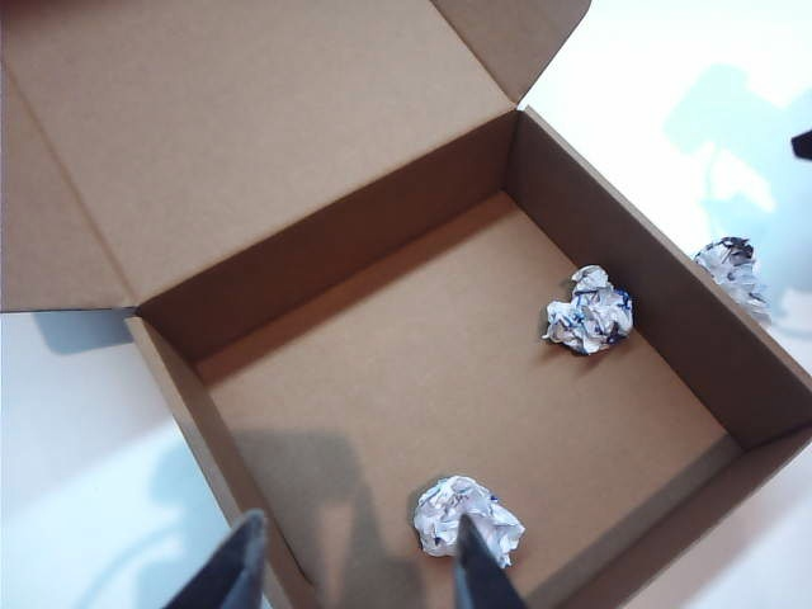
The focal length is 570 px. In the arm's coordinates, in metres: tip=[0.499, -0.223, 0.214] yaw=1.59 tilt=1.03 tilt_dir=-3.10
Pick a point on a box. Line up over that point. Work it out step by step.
Box: at (336, 225)
Going straight down, the gripper lands at: (405, 600)
Error right in the picture ~ -0.033 m
Error up in the picture ~ 0.150 m
Picture right, in the arm's axes = (cos(yaw), sin(yaw)) = (cos(1.59), sin(1.59)) = (-0.019, 1.000)
Picture up, in the arm's axes = (-sin(yaw), cos(yaw)) = (-1.000, -0.019)
Move = error right * picture right + error up * picture up = -0.033 * (-0.019, 1.000) + 0.150 * (-1.000, -0.019) = (-0.149, -0.036) m
Target = tip + move = (0.499, -0.223) + (-0.149, -0.036) = (0.350, -0.259) m
Distance to move = sqrt((-0.149)**2 + (-0.036)**2) = 0.153 m
Lined up before the move (within 0.02 m)? 0.153 >= 0.02, so no
